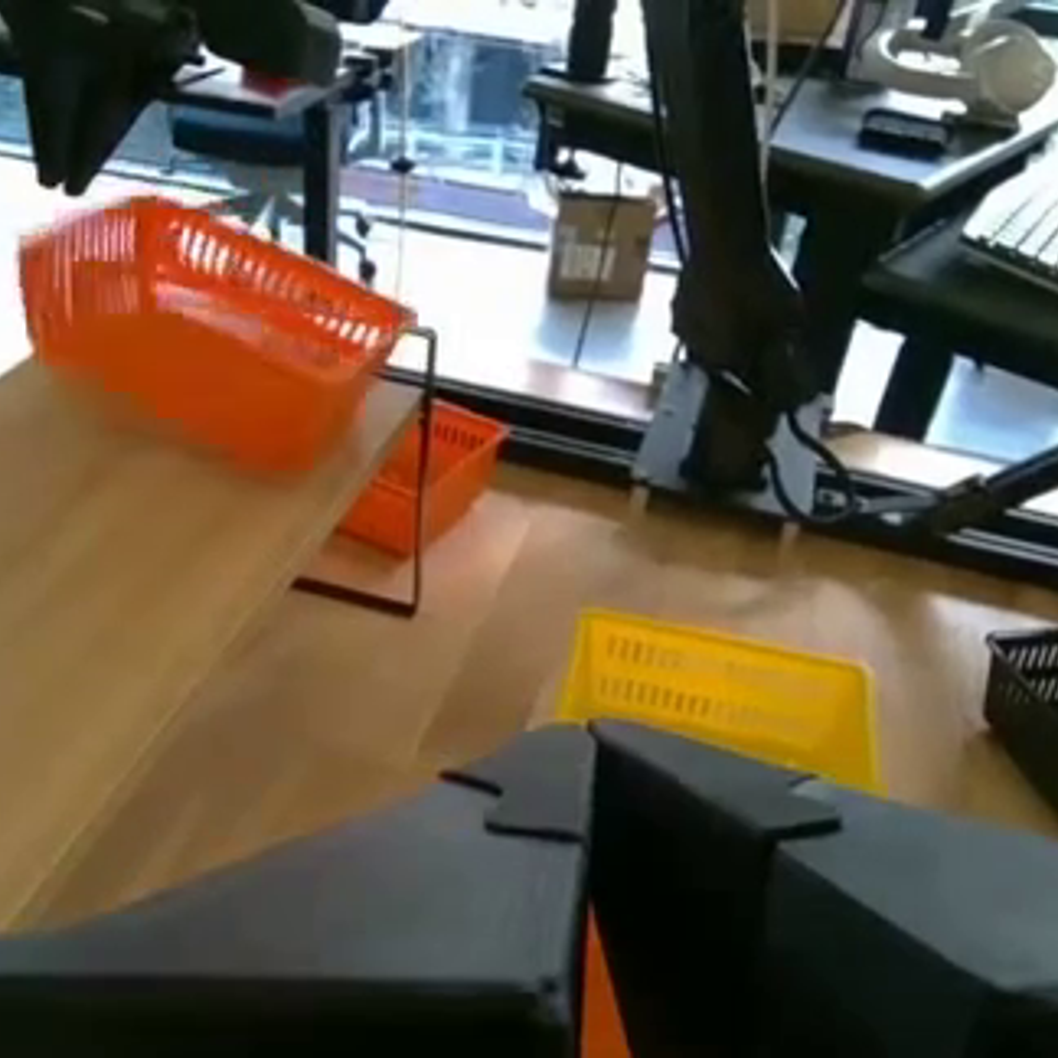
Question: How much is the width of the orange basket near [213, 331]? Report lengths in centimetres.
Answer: 10.4

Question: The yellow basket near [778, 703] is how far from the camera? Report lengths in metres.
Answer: 0.569

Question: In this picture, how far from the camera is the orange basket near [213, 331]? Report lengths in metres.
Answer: 0.493

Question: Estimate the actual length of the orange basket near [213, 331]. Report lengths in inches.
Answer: 7.0

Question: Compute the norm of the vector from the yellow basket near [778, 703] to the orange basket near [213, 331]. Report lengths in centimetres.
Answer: 34.6

